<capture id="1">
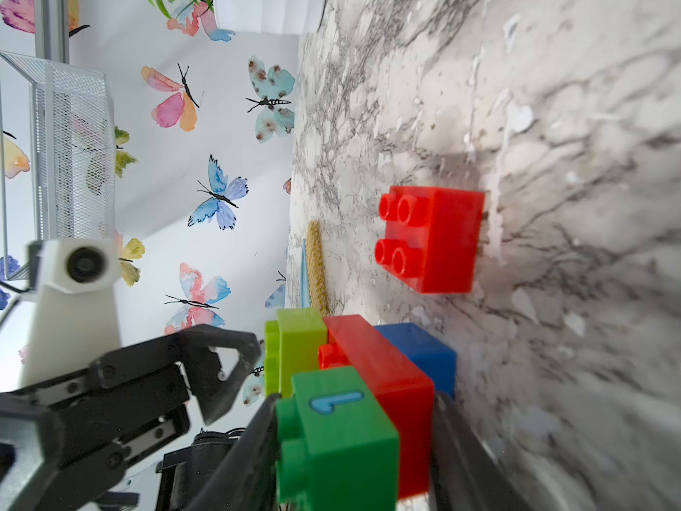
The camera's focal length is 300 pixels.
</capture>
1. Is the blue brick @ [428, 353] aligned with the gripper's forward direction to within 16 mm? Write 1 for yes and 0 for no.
0
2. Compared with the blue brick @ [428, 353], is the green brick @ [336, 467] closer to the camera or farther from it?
Closer
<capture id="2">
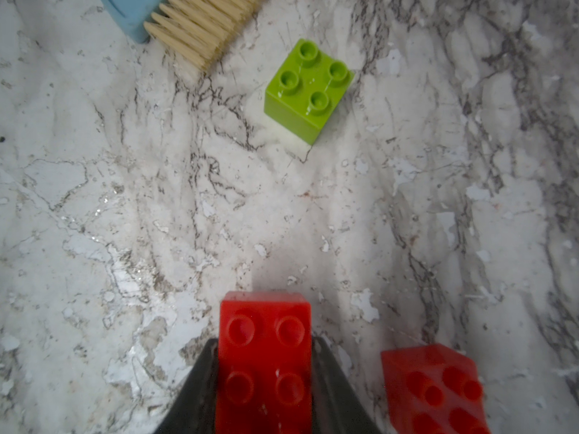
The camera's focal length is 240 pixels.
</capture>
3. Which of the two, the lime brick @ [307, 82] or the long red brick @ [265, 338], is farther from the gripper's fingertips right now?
The lime brick
